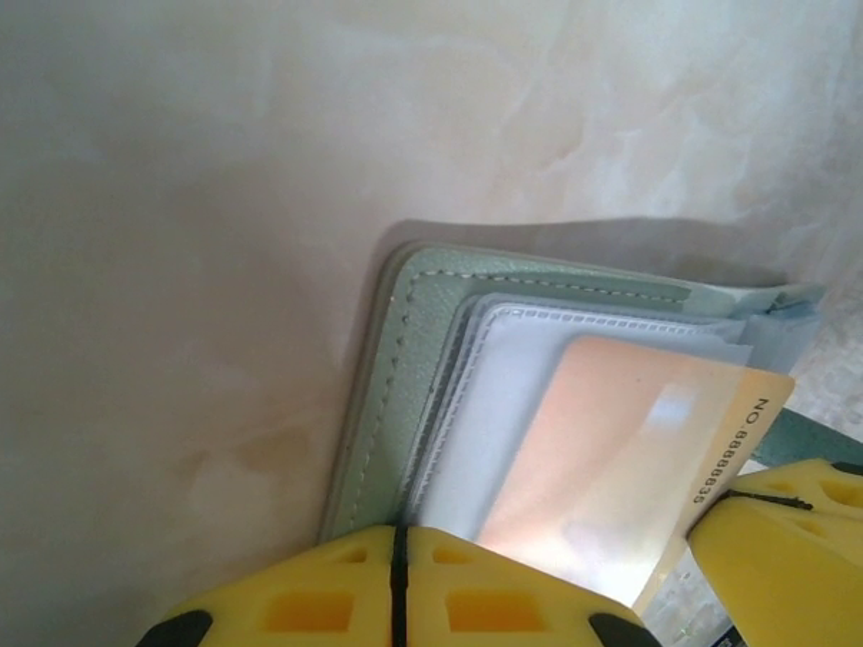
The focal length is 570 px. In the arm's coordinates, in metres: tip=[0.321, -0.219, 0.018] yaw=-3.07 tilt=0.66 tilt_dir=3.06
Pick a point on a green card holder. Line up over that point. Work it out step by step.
Green card holder: at (377, 415)
Going straight down, the gripper lands at: (385, 537)
Offset right in the image ≈ -0.003 m
Offset up in the image ≈ 0.029 m
Image right, in the arm's axes = (cos(yaw), sin(yaw)) = (cos(-3.07), sin(-3.07)) = (-0.997, -0.072)
Image up, in the arm's axes = (-sin(yaw), cos(yaw)) = (0.072, -0.997)
Move = offset right * image right + offset up * image up = -0.003 * (-0.997, -0.072) + 0.029 * (0.072, -0.997) = (0.005, -0.029) m
New position = tip + move = (0.321, -0.219) + (0.005, -0.029) = (0.326, -0.248) m
Distance to move = sqrt(0.005^2 + (-0.029)^2) = 0.029 m
Lined up already (within 0.02 m)? 0.029 >= 0.02, so no
